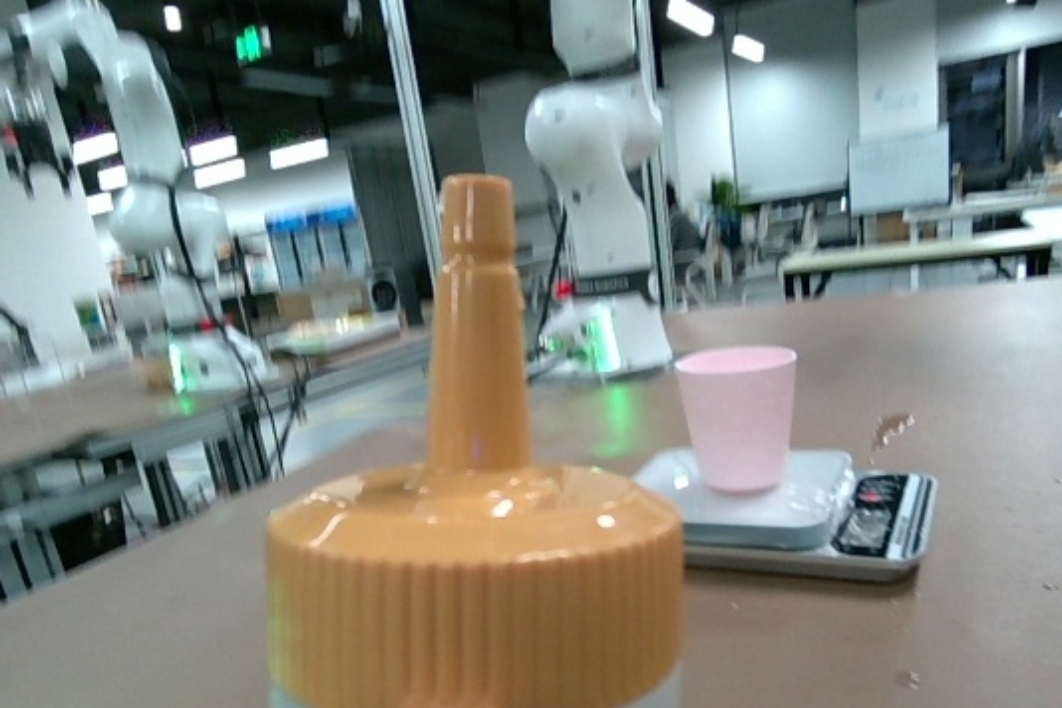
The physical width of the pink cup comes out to 2.6 inches.
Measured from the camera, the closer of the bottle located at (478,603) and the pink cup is the bottle.
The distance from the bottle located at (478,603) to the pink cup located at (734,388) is 16.2 inches.
